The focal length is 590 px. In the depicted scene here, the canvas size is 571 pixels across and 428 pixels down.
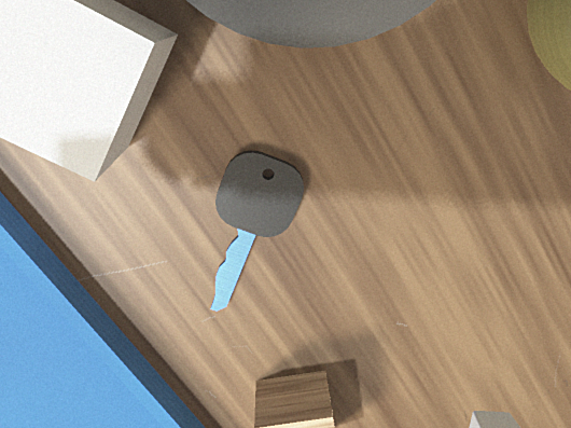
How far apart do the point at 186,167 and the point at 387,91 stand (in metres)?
0.071

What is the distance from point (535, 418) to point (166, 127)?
0.186 metres

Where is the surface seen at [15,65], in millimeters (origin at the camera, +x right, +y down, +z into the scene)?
(-68, -38, 148)

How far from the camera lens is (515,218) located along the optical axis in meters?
0.210

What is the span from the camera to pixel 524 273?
0.217 m

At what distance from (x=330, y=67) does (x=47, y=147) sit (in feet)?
0.295

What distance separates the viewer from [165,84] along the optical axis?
191mm

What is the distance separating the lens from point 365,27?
0.164 meters

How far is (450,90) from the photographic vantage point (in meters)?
0.194

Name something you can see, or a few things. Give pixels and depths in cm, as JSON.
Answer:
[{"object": "key", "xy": [253, 209], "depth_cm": 20.2}, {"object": "tray", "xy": [27, 363], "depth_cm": 22.1}, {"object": "block", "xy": [59, 68], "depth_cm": 14.9}]

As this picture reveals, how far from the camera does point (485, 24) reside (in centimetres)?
18.7

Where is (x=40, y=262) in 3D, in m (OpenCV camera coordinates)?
(-0.084, 0.017, 0.199)

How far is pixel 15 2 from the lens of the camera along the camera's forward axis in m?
0.143

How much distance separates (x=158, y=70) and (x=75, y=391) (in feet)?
0.424

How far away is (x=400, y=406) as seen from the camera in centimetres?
23.6
